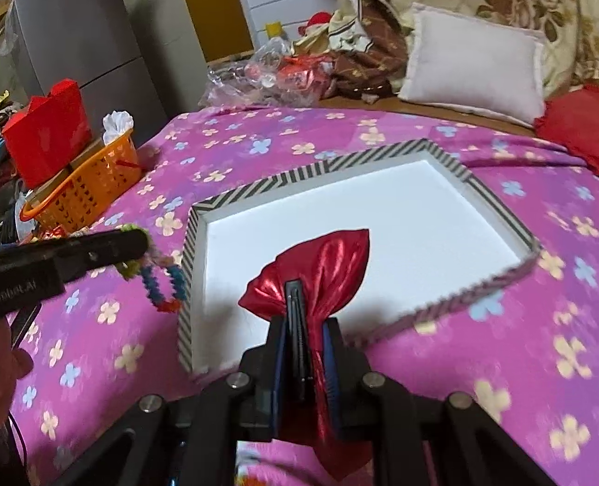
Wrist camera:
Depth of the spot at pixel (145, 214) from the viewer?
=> About 44.0 cm
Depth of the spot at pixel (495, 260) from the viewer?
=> About 22.9 cm
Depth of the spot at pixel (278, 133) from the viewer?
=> About 54.8 cm
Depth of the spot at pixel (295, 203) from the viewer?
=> About 35.0 cm
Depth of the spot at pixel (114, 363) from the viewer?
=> About 23.8 cm
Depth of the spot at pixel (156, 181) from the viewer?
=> About 52.9 cm
